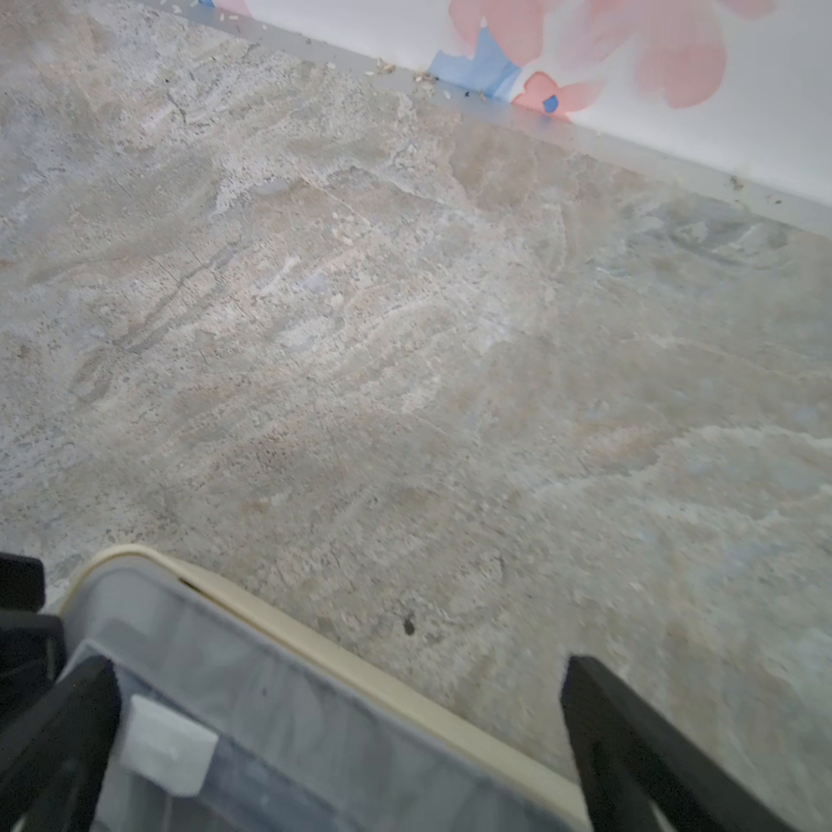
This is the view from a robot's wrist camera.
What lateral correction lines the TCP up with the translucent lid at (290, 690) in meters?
0.014 meters to the left
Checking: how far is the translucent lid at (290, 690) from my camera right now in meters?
approx. 0.103 meters
